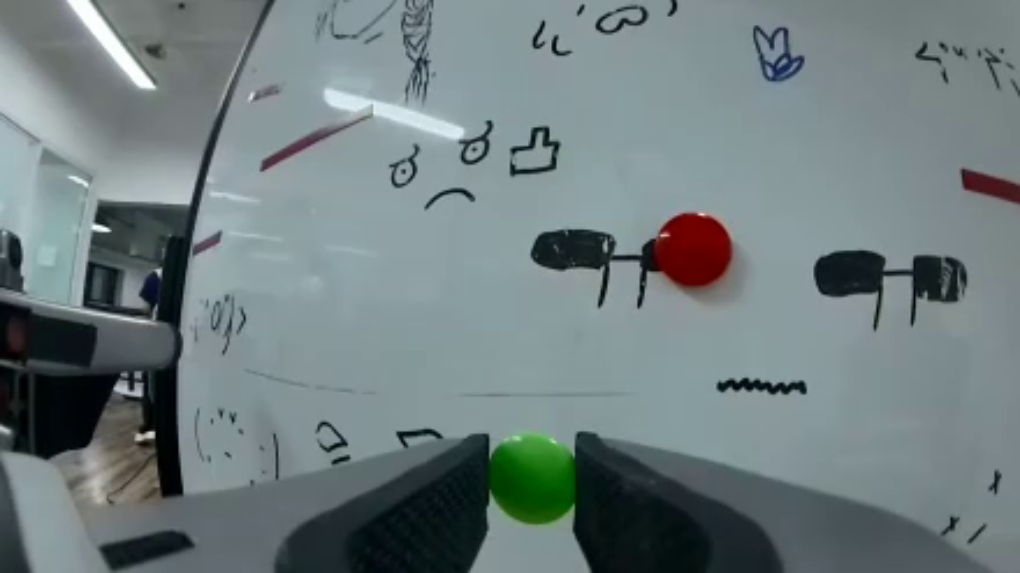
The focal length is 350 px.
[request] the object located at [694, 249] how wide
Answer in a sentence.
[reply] Width-wise, the object located at [694, 249] comes in at 30mm.
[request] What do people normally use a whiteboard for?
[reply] It's for writing and drawing with markers that can be wiped off.
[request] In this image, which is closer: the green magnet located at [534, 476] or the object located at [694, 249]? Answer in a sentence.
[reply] The green magnet located at [534, 476] and the object located at [694, 249] differ in depth, and the closer of them is the green magnet.
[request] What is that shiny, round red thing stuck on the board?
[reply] It looks like a round red magnet.
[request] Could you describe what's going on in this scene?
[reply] A gripper is holding a small round green object in front of a whiteboard covered in marker doodles. A round red object is stuck to the board, and part of an indoor room with a wooden floor shows on the left.
